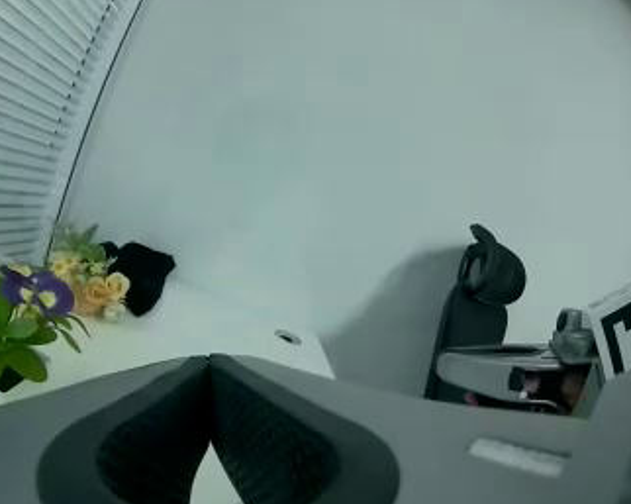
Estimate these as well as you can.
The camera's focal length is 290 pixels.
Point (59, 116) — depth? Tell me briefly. Roughly 352 millimeters from the viewpoint.
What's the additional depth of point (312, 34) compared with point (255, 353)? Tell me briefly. 170 millimeters farther.
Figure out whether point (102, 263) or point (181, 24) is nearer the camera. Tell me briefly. Point (102, 263), it seems.
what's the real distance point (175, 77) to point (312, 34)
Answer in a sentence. I'd say 418 millimeters.
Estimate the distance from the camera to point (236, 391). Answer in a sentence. It's 92 millimeters away.
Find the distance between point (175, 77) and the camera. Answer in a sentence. It's roughly 663 millimeters from the lens.
